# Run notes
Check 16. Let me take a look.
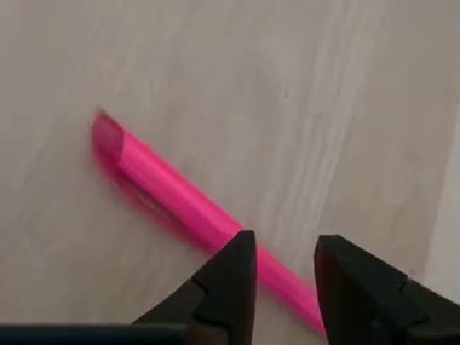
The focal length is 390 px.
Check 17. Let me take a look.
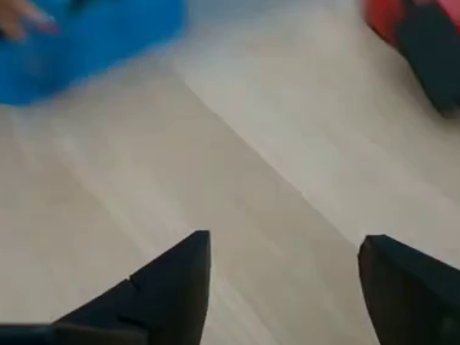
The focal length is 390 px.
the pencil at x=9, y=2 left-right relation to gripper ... left
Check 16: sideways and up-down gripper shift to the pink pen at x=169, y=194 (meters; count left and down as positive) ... (0.035, -0.007)
